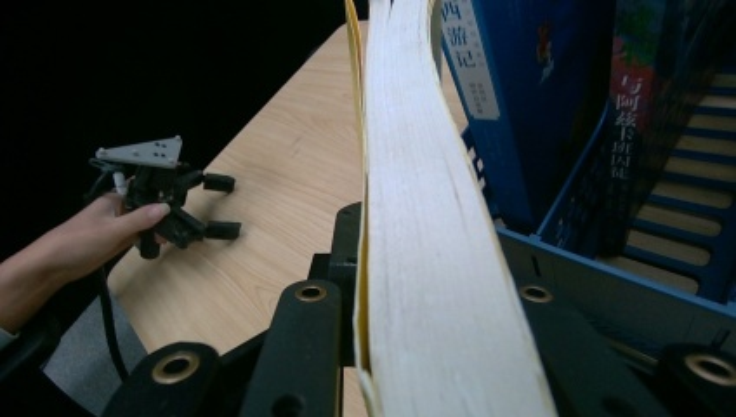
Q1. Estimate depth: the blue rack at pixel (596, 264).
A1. around 18.3 cm

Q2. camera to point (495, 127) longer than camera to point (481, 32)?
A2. yes

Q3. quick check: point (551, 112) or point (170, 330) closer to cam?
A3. point (551, 112)

